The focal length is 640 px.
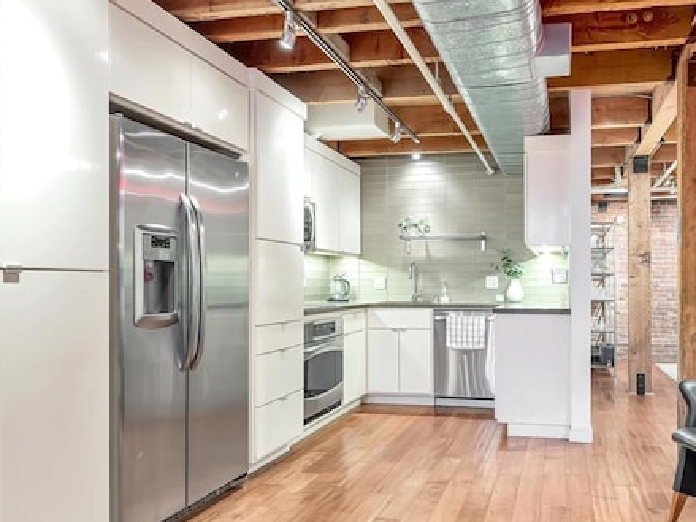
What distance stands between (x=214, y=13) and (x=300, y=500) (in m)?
2.64

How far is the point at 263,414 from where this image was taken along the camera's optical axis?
396cm

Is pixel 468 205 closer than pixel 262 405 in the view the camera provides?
No

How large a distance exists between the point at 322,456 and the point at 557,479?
1587 millimetres

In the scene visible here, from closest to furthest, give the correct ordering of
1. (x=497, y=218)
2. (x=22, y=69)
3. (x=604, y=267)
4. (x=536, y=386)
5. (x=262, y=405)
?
1. (x=22, y=69)
2. (x=262, y=405)
3. (x=536, y=386)
4. (x=497, y=218)
5. (x=604, y=267)

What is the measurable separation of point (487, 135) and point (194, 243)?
2.61 meters

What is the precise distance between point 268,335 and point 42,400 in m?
1.75

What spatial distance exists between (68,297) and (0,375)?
39 cm

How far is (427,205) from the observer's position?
693cm

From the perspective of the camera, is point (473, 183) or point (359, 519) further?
point (473, 183)

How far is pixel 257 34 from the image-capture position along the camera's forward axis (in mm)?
3860

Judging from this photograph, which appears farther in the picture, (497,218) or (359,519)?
(497,218)

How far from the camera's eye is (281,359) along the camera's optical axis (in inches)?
165

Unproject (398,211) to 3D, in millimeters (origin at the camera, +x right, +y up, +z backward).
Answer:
(564, 535, -7013)

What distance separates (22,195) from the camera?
2.33 metres

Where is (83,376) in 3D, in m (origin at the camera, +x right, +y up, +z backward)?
(-1.02, -0.45, -2.57)

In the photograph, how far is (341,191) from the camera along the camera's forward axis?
652 centimetres

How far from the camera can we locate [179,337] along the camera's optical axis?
310 cm

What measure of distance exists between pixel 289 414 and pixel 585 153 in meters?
2.84

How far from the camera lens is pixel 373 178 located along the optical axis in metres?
7.11

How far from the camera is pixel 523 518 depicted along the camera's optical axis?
3088mm

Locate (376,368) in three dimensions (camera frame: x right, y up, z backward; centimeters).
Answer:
(28, -105, -617)

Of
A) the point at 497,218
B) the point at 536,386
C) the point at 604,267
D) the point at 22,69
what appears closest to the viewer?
the point at 22,69
